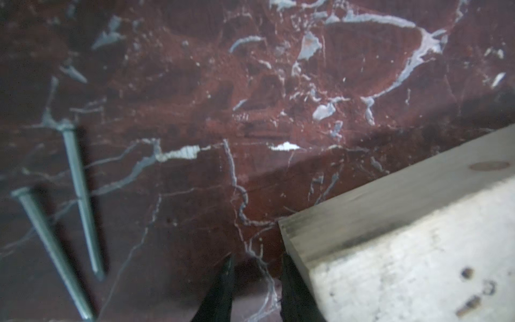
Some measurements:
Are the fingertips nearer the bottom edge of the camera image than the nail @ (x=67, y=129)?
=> Yes
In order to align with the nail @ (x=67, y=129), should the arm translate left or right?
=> Left
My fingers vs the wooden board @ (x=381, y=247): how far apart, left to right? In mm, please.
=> 45 mm to the right
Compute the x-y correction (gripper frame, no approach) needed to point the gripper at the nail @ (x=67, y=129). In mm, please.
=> 84 mm to the left; 63 mm up
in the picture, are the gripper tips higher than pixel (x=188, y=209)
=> No
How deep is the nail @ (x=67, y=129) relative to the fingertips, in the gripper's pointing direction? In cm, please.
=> Approximately 1.5 cm
